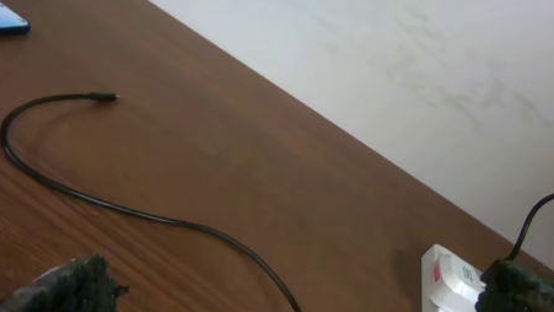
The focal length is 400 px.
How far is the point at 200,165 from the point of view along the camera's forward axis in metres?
0.396

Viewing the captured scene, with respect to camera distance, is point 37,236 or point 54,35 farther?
point 54,35

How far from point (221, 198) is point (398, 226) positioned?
0.772 ft

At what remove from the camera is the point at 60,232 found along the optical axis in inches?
10.78

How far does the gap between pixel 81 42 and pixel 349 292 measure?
394 millimetres

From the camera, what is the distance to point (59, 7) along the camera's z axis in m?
0.491

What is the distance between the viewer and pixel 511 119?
54.7 cm

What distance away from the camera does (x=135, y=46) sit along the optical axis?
0.511 metres

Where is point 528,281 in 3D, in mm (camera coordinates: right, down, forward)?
(51, 25, 78)

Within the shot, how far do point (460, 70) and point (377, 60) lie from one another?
0.116 meters

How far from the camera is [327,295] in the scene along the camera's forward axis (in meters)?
0.344

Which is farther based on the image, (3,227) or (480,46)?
(480,46)

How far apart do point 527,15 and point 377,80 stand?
213 mm

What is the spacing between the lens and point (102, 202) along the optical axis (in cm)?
30.6

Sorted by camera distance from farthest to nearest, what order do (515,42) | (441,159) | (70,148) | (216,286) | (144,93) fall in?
(441,159)
(515,42)
(144,93)
(70,148)
(216,286)

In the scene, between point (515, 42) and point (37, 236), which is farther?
point (515, 42)

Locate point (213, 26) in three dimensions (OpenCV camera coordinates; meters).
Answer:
(-0.100, -0.205, 0.625)

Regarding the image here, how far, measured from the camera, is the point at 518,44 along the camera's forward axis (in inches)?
19.89

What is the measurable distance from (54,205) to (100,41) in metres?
0.262

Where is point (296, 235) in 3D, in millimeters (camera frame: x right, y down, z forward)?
(19, 75, 386)

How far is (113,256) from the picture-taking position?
0.280m

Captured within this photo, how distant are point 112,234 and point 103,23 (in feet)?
1.090

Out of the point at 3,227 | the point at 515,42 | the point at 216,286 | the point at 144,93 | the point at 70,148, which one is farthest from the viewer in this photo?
the point at 515,42
